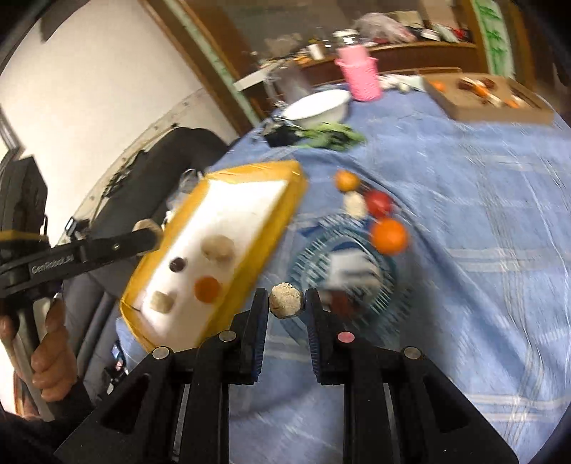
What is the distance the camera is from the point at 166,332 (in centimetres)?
26.3

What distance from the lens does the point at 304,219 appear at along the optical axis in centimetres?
28.0

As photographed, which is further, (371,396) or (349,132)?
(349,132)

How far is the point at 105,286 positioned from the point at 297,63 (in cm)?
112.8

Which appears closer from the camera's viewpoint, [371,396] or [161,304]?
[371,396]

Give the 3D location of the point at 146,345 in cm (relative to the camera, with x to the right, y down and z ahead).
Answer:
(-17.5, 13.7, 21.5)

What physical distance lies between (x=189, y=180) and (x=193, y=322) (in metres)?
0.93

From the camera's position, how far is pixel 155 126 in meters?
1.09

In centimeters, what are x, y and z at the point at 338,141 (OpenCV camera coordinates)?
(9.3, -16.2, 33.7)

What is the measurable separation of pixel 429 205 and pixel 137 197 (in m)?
1.14

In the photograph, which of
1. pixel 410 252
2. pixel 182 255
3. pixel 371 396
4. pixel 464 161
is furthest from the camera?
pixel 182 255

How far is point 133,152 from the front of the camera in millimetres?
1012

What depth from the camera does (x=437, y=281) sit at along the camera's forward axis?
0.14 m

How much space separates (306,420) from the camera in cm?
13.2

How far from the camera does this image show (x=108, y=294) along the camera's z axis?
2.474ft

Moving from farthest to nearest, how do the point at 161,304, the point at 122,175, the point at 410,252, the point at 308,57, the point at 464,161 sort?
the point at 122,175 > the point at 308,57 > the point at 161,304 > the point at 464,161 > the point at 410,252

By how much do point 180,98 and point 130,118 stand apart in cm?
38.9

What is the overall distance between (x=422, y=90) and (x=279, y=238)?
1.638ft

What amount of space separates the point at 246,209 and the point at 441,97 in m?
0.43

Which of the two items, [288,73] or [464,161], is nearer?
[464,161]

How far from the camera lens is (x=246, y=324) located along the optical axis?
0.09 metres

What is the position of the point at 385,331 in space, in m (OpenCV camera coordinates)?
(0.082, 0.075, 0.153)

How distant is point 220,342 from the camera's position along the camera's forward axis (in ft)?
0.24
